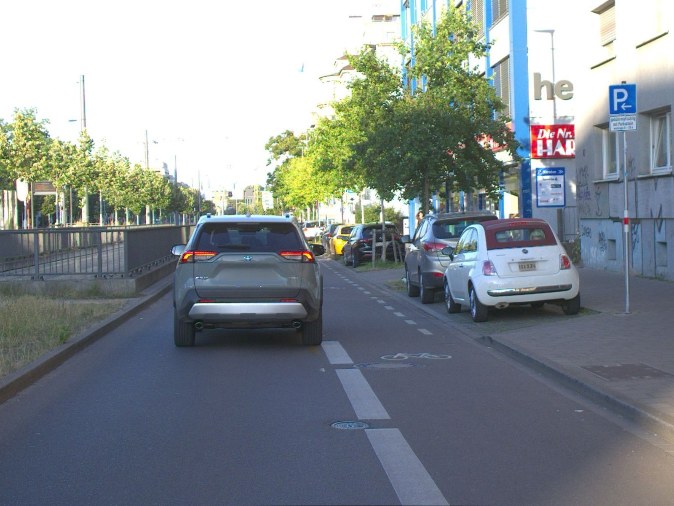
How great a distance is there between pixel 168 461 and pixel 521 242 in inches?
505

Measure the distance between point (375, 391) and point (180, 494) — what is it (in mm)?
5102

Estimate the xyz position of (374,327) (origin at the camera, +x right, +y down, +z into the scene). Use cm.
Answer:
(55, 109, 2110)

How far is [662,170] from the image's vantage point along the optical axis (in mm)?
30345

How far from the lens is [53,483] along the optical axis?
337 inches

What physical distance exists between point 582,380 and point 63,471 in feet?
18.3

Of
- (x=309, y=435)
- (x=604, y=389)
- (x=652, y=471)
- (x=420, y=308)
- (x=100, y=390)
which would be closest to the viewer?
(x=652, y=471)

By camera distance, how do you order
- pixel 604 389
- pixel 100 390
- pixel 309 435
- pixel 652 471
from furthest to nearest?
pixel 100 390 > pixel 604 389 > pixel 309 435 > pixel 652 471

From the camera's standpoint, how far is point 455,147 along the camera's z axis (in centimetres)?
3275

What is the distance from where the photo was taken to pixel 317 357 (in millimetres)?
16468

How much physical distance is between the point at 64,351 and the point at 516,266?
25.5 ft

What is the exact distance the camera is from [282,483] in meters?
8.50

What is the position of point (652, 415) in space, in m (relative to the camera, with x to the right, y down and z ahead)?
(2.34, 1.20, 10.69)

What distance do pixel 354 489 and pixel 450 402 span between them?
13.0 feet

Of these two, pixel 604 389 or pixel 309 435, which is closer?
pixel 309 435

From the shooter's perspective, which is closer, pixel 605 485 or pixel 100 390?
pixel 605 485

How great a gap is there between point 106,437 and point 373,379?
4254 mm

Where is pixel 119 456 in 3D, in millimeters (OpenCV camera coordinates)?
(-1444, 1335, 9583)

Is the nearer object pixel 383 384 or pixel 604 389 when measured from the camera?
pixel 604 389

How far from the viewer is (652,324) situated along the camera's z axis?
60.8 feet

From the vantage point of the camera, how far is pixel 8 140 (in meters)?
48.9

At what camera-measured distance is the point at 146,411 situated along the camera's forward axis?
11.9 metres

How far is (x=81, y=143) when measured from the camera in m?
69.1
